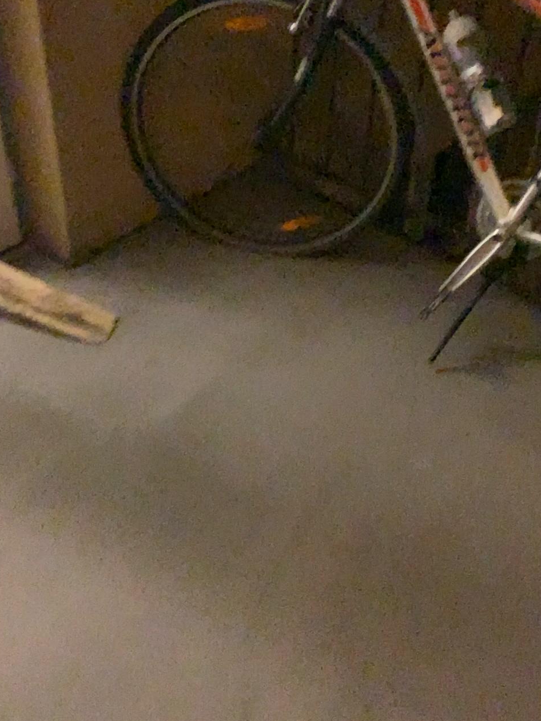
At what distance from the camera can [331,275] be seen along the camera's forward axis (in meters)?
2.24

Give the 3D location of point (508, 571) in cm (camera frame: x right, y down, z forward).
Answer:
(41, 36, 158)

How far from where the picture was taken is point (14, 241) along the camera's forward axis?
223cm

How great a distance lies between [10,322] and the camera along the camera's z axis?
207cm

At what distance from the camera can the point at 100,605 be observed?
4.99 feet

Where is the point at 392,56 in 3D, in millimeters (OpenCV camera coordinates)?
(276, -692, 2039)

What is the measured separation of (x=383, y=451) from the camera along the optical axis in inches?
70.5

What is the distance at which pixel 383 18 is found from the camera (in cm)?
201

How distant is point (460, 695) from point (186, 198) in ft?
4.93

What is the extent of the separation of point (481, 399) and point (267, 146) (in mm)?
843

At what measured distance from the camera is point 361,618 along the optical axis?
1.50 meters

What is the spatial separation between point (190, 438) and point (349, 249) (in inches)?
31.2

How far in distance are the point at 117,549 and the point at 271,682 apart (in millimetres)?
363

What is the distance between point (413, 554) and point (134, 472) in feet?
1.76

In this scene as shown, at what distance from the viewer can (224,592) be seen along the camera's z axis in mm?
1540

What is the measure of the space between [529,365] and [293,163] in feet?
3.31

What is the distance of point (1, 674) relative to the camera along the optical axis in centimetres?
143

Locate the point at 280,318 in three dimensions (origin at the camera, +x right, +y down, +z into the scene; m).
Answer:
(0.02, -0.10, 2.10)
